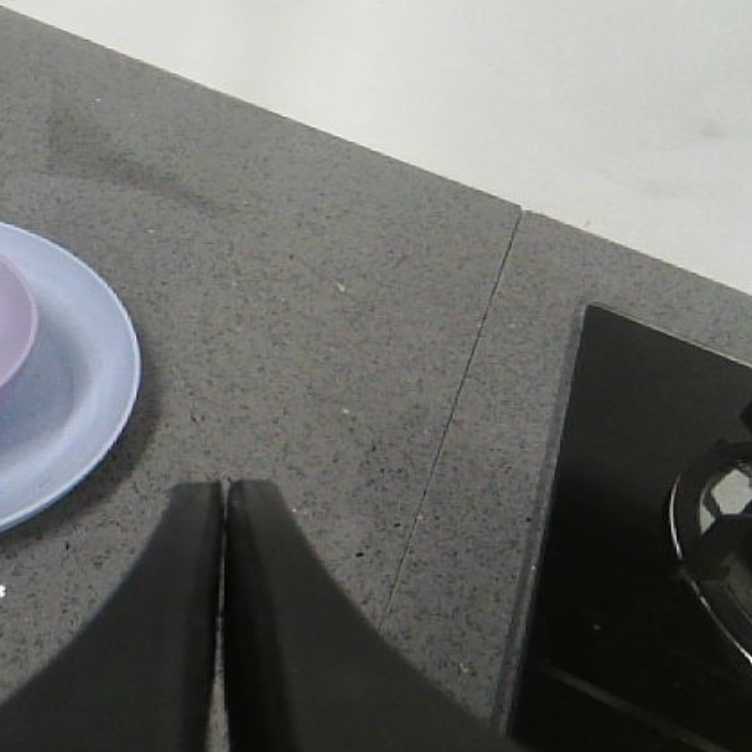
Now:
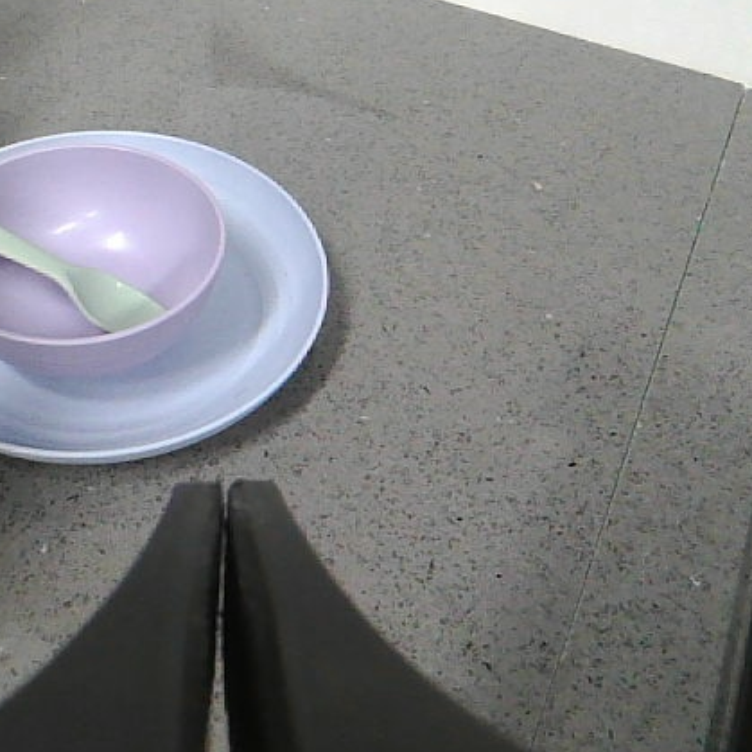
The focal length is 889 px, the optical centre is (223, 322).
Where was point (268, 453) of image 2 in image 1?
[69, 544]
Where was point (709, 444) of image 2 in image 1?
[481, 535]
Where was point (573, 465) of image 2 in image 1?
[360, 556]
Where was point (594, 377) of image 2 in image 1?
[383, 471]
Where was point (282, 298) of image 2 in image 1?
[94, 387]
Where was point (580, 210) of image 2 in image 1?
[378, 313]
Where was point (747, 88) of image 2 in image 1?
[524, 210]
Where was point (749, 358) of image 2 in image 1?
[517, 455]
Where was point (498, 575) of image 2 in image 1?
hidden
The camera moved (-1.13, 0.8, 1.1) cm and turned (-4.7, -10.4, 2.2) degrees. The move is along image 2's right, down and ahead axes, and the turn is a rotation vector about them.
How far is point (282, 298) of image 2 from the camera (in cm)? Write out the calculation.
Match in image 1: (94, 387)
Lens distortion: small
Without the rotation = (94, 387) rotated by (4.7, 10.4, -2.2) degrees = (258, 315)
Disparity in x = 258 − 282 = -24 px
Pixels from centre = 258 − 223 = 35 px
Depth = (focal length × move right − pixels from centre × move ahead) ÷ disparity = (889 × (-1.13) − 35 × 1.1) ÷ (-24) = (-1004.57 − 38.5) ÷ (-24) = -1043.07 ÷ (-24) = 43.5 cm
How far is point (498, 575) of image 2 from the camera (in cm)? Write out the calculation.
Match in image 1: hidden, so can't triangulate
Depth ≈ 34.9 cm
